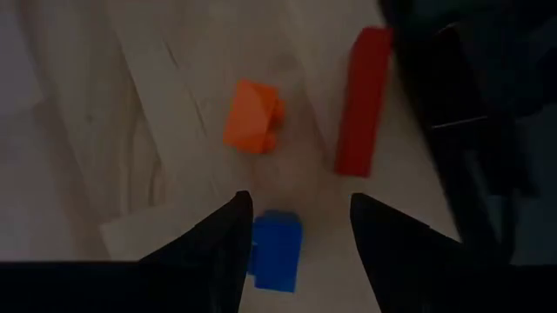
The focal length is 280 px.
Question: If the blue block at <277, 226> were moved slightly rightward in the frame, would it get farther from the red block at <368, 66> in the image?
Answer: no

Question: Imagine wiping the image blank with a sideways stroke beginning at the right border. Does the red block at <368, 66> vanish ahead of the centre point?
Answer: yes

